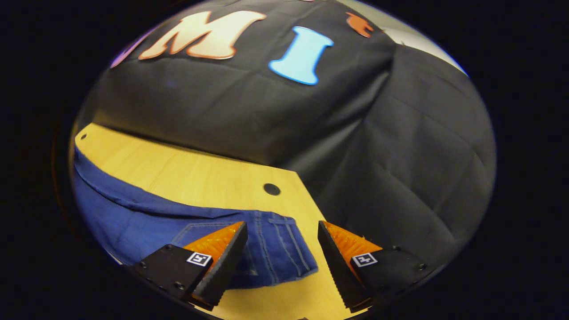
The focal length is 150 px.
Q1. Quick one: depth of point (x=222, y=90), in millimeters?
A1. 302 millimeters.

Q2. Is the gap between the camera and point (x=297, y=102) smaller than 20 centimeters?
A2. No.

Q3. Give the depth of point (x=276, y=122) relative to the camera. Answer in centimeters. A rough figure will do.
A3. 44 centimeters.

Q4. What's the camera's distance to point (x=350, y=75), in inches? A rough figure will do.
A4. 16 inches.

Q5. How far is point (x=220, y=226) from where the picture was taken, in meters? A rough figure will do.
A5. 0.21 meters.

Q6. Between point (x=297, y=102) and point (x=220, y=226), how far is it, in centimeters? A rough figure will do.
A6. 43 centimeters.

